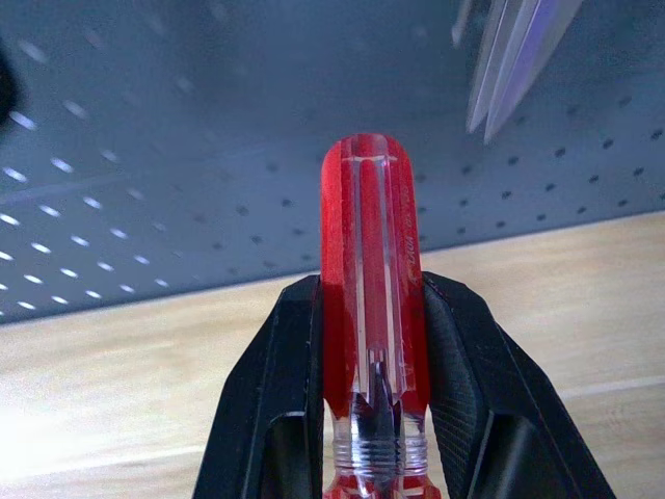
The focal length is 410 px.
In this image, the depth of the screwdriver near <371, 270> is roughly 9.1 cm.
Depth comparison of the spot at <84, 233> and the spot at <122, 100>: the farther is the spot at <84, 233>.
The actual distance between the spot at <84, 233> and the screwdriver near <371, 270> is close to 22.3 cm.
